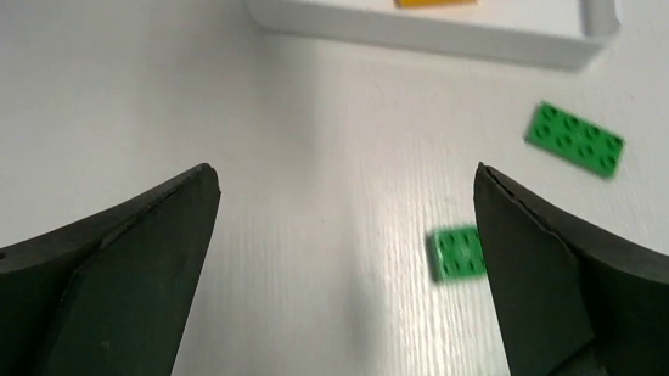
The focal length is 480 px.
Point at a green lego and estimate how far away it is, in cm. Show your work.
Position in the image: (557, 132)
Endpoints: (532, 120), (618, 160)
Apparent span = √((618 − 532)² + (160 − 120)²) = 95 px
Real span ≈ 6.3 cm
Depth = focal length × real span / apparent span = 480 × 6.3 / 95 = 31.8 cm
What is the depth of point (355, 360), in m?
0.281
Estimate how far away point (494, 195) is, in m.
0.128
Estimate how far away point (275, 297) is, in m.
0.292
